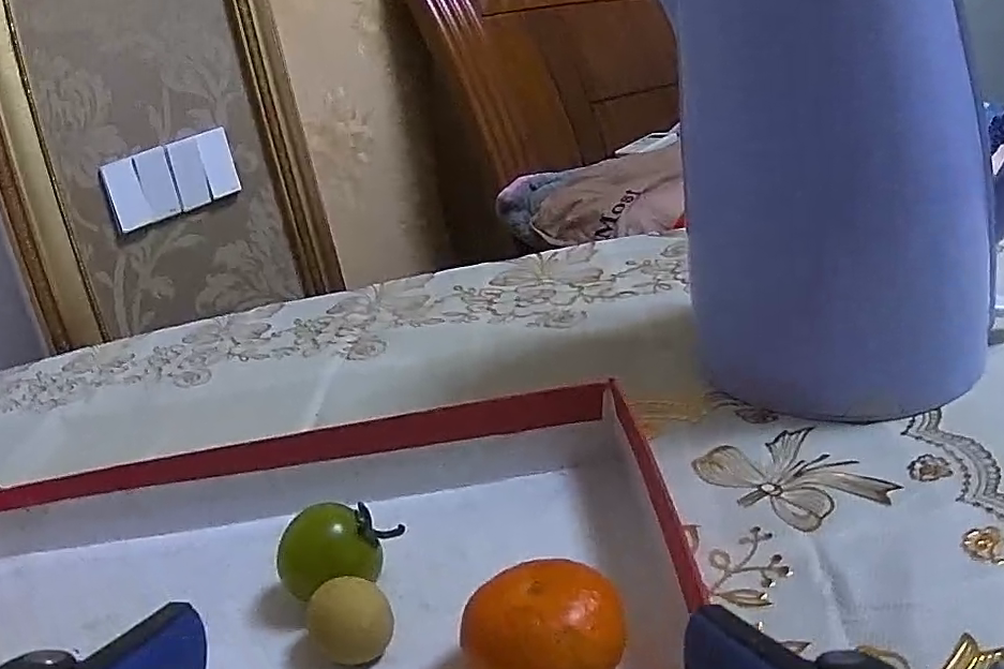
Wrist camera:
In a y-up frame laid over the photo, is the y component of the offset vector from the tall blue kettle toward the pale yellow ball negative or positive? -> Negative.
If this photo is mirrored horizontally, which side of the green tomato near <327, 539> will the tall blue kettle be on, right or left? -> Left.
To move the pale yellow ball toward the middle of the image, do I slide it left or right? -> Right.
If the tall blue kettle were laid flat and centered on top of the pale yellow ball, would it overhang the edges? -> Yes.
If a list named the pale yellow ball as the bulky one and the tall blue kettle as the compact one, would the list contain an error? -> Yes.
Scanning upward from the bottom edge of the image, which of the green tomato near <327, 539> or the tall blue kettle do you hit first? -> The green tomato.
